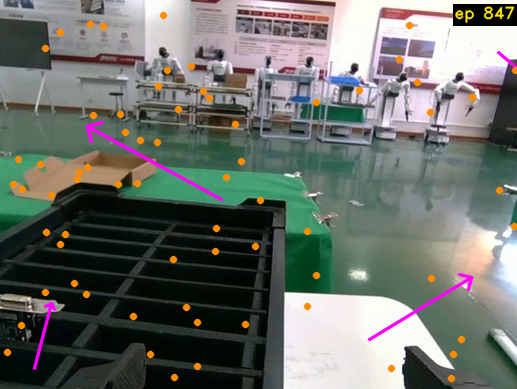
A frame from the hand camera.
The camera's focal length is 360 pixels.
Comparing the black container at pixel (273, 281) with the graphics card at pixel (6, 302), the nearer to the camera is the graphics card.
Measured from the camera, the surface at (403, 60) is five hundred ninety-five centimetres away.
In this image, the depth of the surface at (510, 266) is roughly two hundred fifty-five centimetres.
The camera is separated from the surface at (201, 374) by twenty-seven centimetres.
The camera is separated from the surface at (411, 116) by six hundred seventeen centimetres.
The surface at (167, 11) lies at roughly six hundred centimetres from the camera.
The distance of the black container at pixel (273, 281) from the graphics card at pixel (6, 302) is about twenty-four centimetres.
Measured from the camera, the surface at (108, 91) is six hundred eleven centimetres away.
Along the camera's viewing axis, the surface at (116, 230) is fifty centimetres out.
